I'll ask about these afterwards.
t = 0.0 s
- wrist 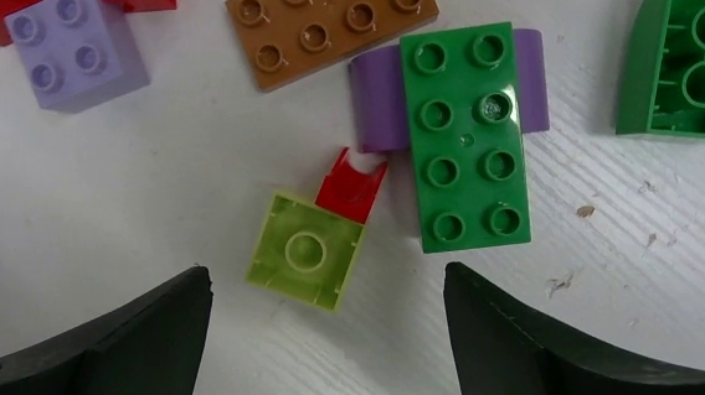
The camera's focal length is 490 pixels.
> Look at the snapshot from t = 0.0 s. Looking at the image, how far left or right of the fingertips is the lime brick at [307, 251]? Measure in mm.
Left: 6 mm.
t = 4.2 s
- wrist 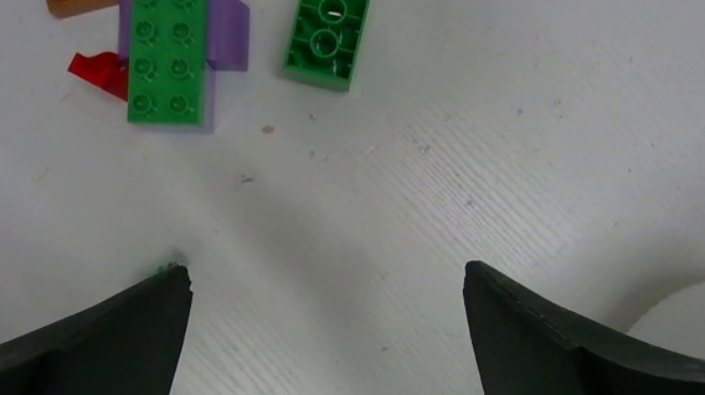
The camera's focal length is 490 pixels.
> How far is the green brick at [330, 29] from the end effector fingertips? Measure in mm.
Approx. 129 mm.
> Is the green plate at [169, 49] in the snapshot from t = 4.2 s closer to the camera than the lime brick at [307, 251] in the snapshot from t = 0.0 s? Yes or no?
No.
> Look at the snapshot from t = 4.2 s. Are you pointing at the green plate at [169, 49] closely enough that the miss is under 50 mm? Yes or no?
No.
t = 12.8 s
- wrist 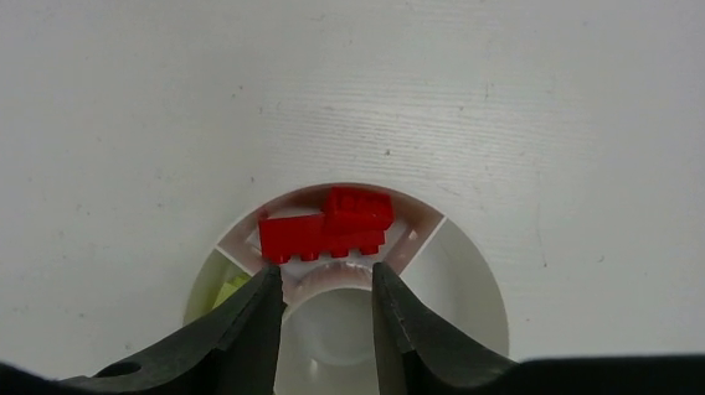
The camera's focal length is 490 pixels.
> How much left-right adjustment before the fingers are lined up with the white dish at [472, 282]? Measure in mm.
Right: 64 mm.
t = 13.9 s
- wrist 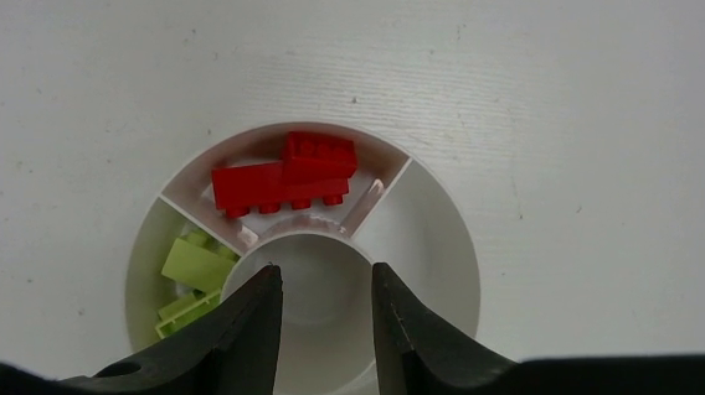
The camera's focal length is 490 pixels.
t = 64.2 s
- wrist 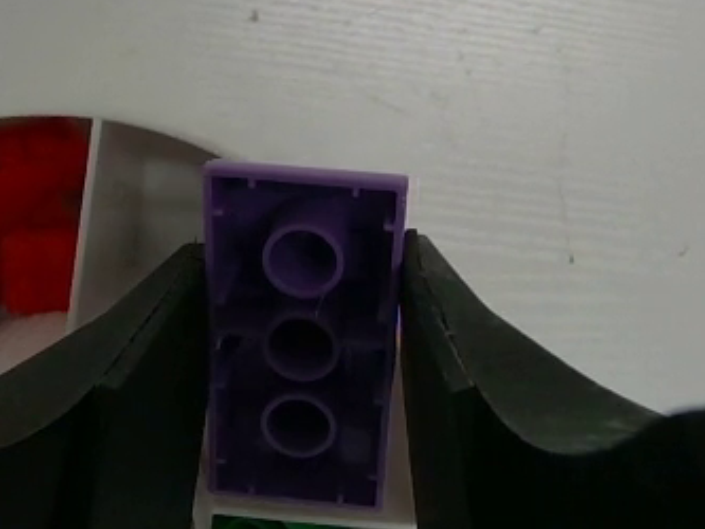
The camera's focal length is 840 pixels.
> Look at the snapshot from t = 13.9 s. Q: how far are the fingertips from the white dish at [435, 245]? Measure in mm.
Approx. 77 mm.
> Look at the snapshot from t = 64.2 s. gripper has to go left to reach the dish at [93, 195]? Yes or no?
Yes.
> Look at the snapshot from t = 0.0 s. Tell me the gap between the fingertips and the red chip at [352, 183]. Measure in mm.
Approx. 30 mm.
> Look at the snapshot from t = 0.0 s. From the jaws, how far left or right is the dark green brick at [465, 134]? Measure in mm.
Right: 40 mm.
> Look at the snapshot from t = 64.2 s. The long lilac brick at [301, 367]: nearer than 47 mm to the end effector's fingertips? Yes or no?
Yes.
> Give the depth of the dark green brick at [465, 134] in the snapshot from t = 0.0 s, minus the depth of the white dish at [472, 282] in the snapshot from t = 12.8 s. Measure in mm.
-85 mm.
